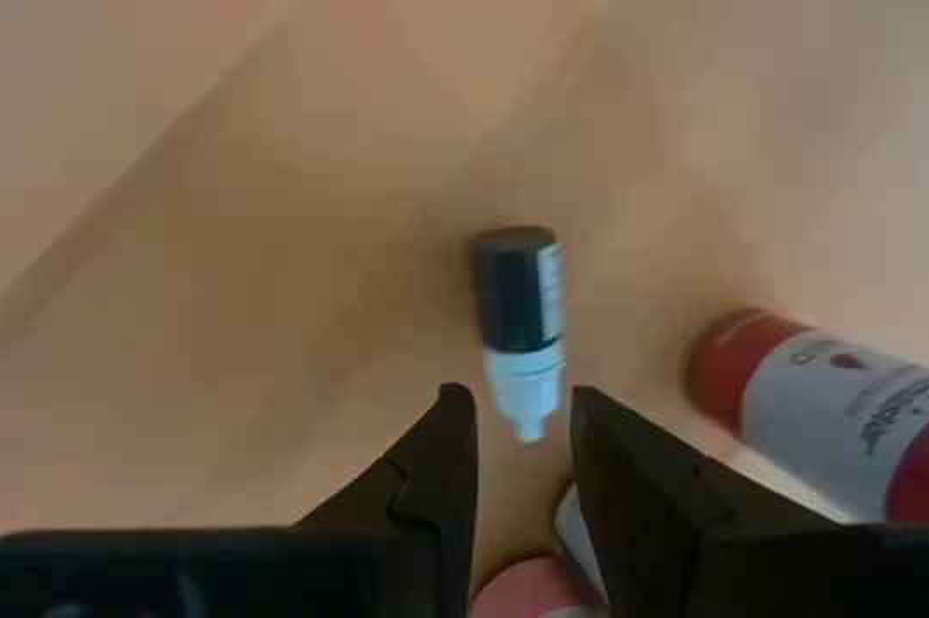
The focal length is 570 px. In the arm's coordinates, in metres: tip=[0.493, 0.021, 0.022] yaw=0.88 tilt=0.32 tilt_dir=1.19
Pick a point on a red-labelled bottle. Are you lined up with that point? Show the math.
Red-labelled bottle: pixel (898, 436)
Going straight down, the gripper lands at: (507, 386)
Error right in the image ≈ 0.062 m
Error up in the image ≈ -0.002 m
Image right, in the arm's axes = (cos(yaw), sin(yaw)) = (cos(0.88), sin(0.88)) = (0.637, 0.771)
Image up, in the arm's axes = (-sin(yaw), cos(yaw)) = (-0.771, 0.637)
Move = error right · image right + error up · image up = 0.062 · (0.637, 0.771) + (-0.002) · (-0.771, 0.637) = (0.041, 0.047) m
New position = tip + move = (0.493, 0.021) + (0.041, 0.047) = (0.534, 0.068) m
Length of the move = √(0.041² + 0.047²) = 0.062 m
Lined up (within 0.02 m)? 0.062 ≥ 0.02, so no
